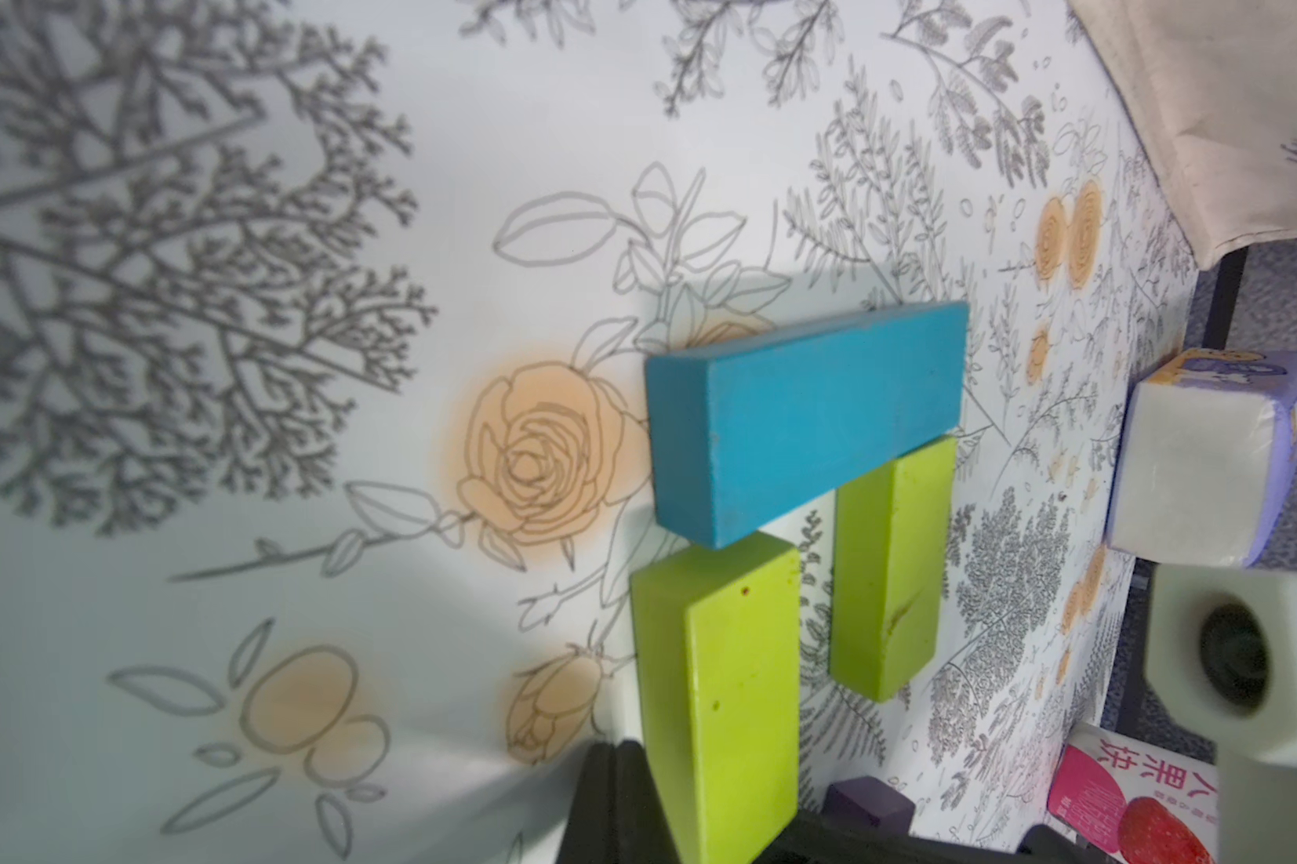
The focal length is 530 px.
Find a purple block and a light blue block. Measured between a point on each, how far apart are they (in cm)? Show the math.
Purple block: pixel (862, 801), depth ≈ 15.2 cm
Light blue block: pixel (784, 413), depth ≈ 8.9 cm
Difference in the image plane ≈ 10.8 cm
Depth difference = 15.2 - 8.9 = 6.3 cm
Total distance = √(difference in the image plane² + depth difference²) = √(10.8² + 6.3²) = 12.5 cm
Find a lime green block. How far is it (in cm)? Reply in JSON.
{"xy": [717, 599], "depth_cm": 8.7}
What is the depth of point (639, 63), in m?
0.078
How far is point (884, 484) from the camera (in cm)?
11.9
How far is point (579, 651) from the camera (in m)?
0.090
